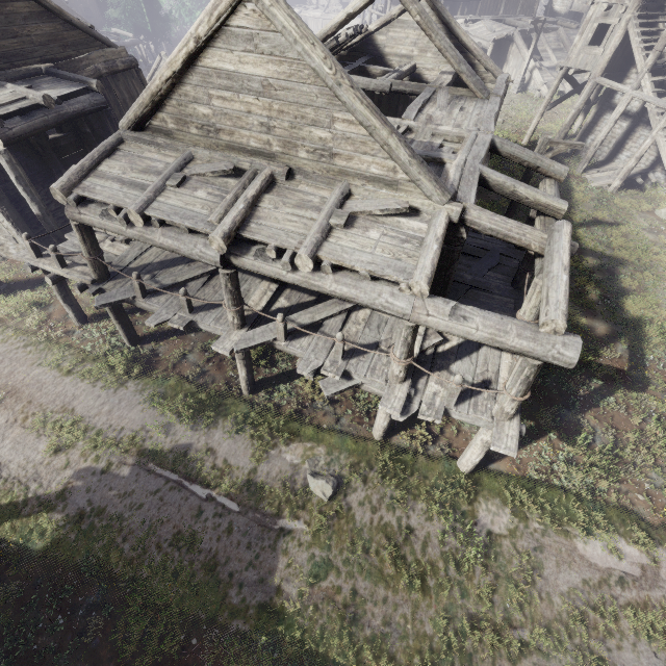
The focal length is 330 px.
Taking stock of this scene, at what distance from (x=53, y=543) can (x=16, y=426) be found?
3761 mm

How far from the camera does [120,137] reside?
28.5 feet

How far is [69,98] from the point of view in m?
13.6

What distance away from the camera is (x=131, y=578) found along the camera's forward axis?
295 inches

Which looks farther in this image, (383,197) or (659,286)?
(659,286)

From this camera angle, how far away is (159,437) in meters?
9.45

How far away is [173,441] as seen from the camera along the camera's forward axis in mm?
9391

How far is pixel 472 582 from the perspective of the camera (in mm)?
7508

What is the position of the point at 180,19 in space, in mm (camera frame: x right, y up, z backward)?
(-24665, 50760, -53875)

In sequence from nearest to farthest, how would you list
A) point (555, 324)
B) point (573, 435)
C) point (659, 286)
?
point (555, 324) < point (573, 435) < point (659, 286)

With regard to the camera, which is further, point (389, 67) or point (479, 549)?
point (389, 67)

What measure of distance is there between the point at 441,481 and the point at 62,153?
19023 millimetres

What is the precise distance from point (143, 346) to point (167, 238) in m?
5.83

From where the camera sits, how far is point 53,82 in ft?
40.8

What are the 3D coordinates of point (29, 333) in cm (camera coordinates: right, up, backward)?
(-1072, -2, -1177)

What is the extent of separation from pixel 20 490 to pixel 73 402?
8.12 feet

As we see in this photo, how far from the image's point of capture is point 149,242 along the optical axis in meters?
7.76

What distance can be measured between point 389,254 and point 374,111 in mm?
2739

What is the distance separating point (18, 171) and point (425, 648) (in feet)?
56.9

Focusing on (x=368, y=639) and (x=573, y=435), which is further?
(x=573, y=435)

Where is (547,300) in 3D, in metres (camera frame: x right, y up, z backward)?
(3.77, 0.58, -5.84)

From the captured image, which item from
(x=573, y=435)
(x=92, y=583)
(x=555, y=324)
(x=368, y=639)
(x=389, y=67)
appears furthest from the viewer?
(x=389, y=67)

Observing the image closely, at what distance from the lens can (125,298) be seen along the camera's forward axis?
9.12 m
